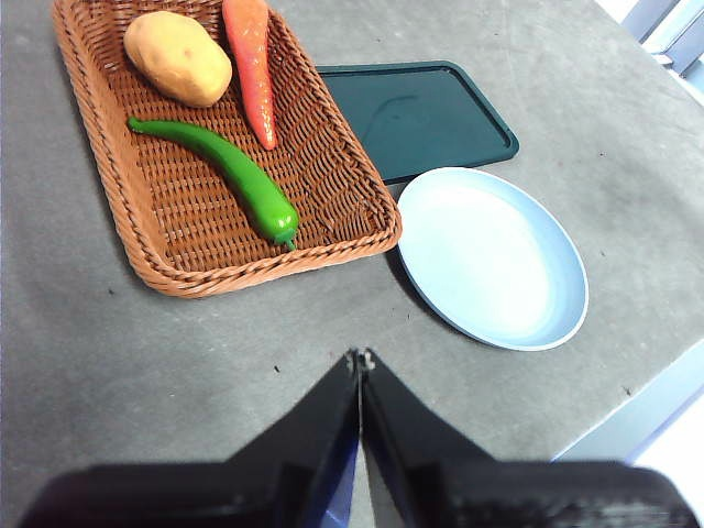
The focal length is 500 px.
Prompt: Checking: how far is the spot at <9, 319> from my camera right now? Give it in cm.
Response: About 30.4 centimetres.

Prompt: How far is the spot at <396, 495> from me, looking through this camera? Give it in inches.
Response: About 3.2 inches.

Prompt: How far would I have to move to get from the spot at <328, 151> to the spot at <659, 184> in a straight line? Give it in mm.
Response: About 486 millimetres.

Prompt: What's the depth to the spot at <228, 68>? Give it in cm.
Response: About 41.8 centimetres.

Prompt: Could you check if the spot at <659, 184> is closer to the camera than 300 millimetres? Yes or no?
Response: No.

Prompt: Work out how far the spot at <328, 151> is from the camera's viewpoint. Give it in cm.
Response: About 41.9 centimetres.

